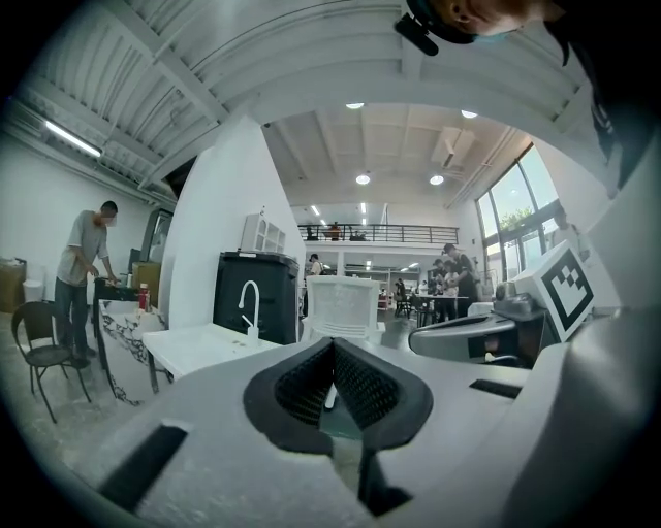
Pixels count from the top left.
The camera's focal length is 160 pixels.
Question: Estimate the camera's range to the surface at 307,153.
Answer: Roughly 462.6 centimeters.

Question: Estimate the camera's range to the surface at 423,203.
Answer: Roughly 548.7 centimeters.

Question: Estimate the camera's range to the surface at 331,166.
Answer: Roughly 519.8 centimeters.

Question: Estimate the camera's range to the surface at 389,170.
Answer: Roughly 518.3 centimeters.

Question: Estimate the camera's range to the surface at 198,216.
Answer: Roughly 102.5 centimeters.

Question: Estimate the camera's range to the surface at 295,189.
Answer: Roughly 576.0 centimeters.

